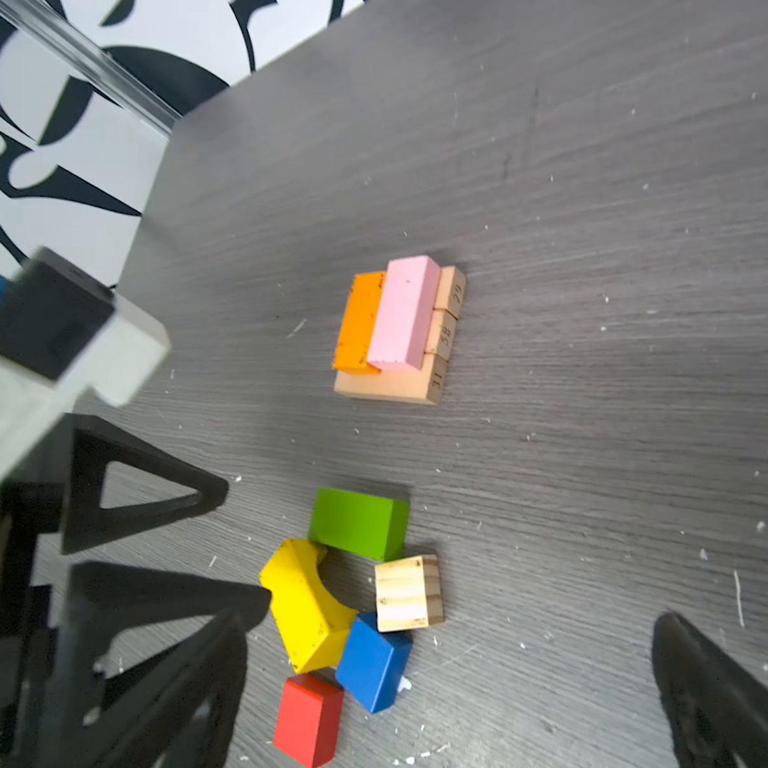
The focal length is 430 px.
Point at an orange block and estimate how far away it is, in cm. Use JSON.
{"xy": [369, 283], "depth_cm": 26.4}
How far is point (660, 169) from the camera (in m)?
0.213
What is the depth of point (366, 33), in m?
0.417
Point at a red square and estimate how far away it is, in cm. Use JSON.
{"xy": [310, 710], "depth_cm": 21.9}
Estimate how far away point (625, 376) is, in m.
0.195
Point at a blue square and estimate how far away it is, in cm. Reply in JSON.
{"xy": [374, 657], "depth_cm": 20.7}
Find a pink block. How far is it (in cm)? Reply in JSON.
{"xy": [412, 278], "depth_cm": 24.4}
